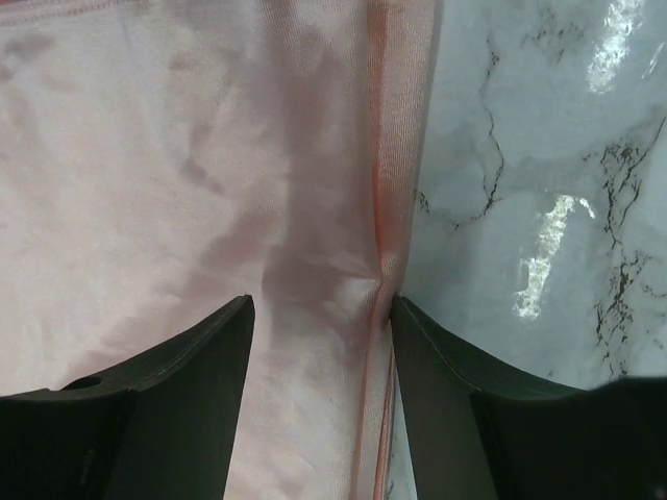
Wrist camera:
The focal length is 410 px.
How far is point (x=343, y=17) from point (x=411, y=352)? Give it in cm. approx. 10.6 cm
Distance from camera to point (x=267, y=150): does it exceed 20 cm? nope
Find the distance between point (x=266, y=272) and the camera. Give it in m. approx. 0.163 m
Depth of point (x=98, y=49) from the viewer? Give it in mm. approx. 153 mm
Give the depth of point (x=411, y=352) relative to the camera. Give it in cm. approx. 11.2 cm
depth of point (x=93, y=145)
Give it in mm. approx. 164 mm
